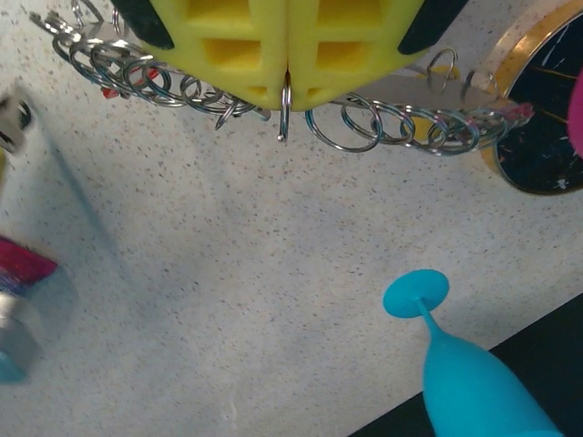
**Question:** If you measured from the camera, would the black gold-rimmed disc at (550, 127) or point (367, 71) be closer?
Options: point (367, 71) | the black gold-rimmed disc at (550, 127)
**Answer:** point (367, 71)

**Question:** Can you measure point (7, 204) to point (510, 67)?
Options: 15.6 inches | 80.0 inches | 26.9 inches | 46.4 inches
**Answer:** 15.6 inches

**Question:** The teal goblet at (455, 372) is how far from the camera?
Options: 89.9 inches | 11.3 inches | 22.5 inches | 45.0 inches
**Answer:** 11.3 inches

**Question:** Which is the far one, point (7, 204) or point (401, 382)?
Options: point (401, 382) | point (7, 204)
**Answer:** point (401, 382)

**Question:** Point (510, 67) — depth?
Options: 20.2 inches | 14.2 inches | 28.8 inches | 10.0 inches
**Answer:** 10.0 inches

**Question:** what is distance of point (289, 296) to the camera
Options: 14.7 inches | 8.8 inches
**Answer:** 14.7 inches

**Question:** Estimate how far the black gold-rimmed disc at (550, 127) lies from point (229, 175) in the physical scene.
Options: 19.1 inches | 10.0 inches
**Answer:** 10.0 inches

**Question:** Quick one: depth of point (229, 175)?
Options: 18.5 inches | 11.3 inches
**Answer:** 11.3 inches

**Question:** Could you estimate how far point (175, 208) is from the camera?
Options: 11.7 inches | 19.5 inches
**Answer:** 11.7 inches

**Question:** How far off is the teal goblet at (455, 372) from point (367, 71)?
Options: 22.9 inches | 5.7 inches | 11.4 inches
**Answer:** 11.4 inches

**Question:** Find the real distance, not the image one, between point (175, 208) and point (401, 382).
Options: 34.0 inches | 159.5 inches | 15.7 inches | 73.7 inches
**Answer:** 15.7 inches

